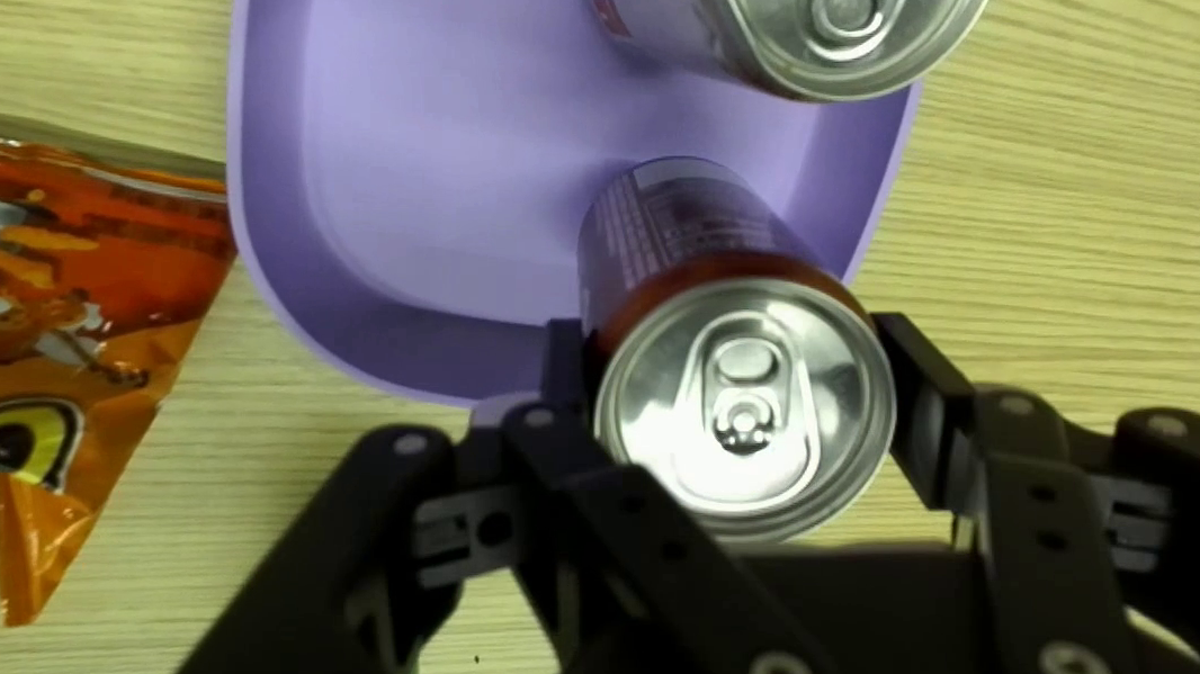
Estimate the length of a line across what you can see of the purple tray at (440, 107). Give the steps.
True size ≈ 18.6 cm
Edges: (229, 141), (903, 141)
Size in the image = 903 − 229 = 674 px
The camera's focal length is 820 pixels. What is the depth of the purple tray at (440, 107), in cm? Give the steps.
Distance = focal length × true size ÷ size in the image = 820 × 18.6 ÷ 674 = 22.6 cm
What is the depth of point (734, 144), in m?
0.260
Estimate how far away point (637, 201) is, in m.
0.193
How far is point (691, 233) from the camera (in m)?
0.164
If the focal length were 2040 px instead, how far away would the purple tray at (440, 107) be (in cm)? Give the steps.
Distance = focal length × true size ÷ size in the image = 2040 × 18.6 ÷ 674 = 56.3 cm
